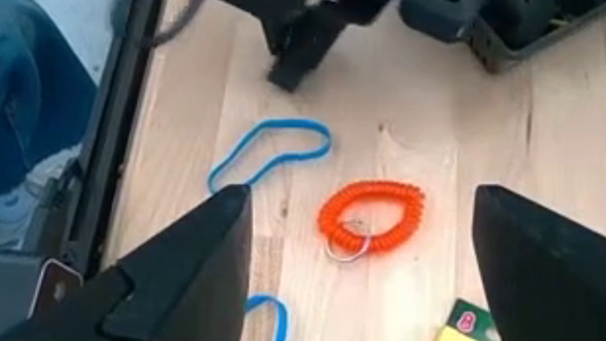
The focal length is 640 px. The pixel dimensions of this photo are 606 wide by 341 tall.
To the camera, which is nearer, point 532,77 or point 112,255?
point 112,255

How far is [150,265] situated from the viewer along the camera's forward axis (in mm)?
75

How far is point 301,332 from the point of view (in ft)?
1.117

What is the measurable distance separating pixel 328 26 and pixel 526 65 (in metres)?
0.136

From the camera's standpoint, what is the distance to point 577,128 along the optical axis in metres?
0.377

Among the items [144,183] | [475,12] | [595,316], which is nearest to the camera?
[595,316]

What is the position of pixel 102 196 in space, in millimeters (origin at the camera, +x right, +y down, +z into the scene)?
(-113, 14, 367)

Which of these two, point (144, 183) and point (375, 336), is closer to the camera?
point (375, 336)

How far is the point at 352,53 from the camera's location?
0.397 m

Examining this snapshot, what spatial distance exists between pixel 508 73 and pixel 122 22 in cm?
24.8

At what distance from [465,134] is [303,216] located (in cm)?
10.8

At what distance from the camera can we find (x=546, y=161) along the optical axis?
37.0cm

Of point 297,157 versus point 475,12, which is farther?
point 297,157

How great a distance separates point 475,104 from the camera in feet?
1.256

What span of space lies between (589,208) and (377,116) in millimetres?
130

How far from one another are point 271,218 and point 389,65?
0.396ft

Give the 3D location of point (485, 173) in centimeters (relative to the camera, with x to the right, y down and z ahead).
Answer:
(10.5, 0.1, 36.8)

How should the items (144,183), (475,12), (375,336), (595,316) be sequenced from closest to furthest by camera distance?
1. (595,316)
2. (475,12)
3. (375,336)
4. (144,183)

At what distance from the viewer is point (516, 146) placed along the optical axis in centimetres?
37.3

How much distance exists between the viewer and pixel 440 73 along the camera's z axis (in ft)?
1.282

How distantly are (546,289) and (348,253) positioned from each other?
0.271 meters

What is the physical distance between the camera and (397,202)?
362 mm

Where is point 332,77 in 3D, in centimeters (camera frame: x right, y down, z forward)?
(1.8, -5.8, 39.1)
